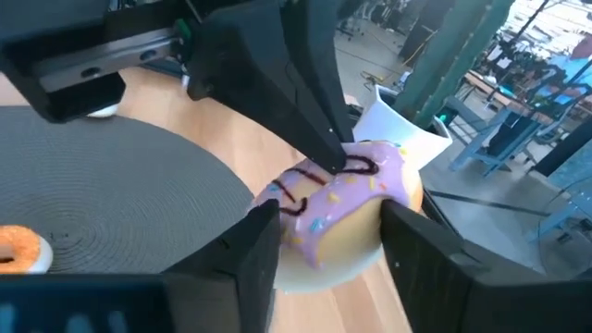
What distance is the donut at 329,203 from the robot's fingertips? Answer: I estimate 5 mm.
